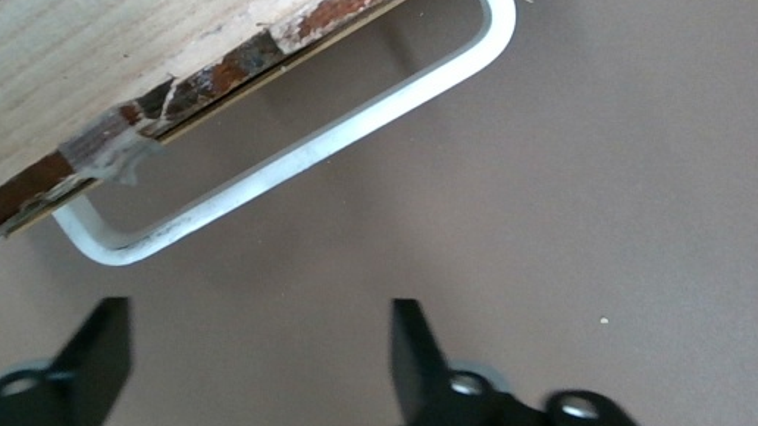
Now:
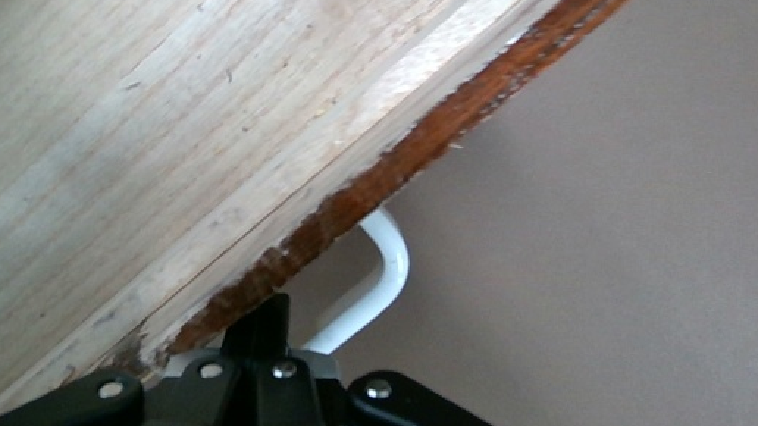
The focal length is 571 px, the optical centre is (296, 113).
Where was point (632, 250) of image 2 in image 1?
[677, 127]
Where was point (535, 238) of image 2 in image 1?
[585, 102]
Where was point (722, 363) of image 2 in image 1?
[736, 246]
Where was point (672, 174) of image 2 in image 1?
[734, 57]
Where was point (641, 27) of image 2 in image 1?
out of view
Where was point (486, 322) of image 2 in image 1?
[521, 177]
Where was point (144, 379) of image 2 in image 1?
on the gripper
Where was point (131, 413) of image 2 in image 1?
on the gripper
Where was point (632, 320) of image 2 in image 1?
[661, 195]
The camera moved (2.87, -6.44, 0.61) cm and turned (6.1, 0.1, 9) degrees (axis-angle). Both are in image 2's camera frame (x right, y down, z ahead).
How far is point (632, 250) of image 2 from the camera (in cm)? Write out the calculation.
Same point in image 1: (677, 127)
Lens distortion: small
With the camera's turn undone = (677, 127) rotated by (-6.1, -0.1, -9) degrees = (679, 128)
Parallax in y = 128 − 250 = -122 px
Pixels from centre = 128 − 113 = 15 px
Depth = (focal length × move down − pixels from centre × move ahead) / parallax = (571 × (-6.44) − 15 × 0.61) / (-122) = (-3677.24 − 9.15) / (-122) = -3686.39 / (-122) = 30.2 cm
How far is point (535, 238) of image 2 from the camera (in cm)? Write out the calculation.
Same point in image 1: (585, 102)
Lens distortion: small
With the camera's turn undone = (585, 102) rotated by (-6.1, -0.1, -9) degrees = (583, 118)
Parallax in y = 118 − 238 = -120 px
Pixels from centre = 118 − 113 = 5 px
Depth = (focal length × move down − pixels from centre × move ahead) / parallax = (571 × (-6.44) − 5 × 0.61) / (-120) = (-3677.24 − 3.05) / (-120) = -3680.29 / (-120) = 30.7 cm
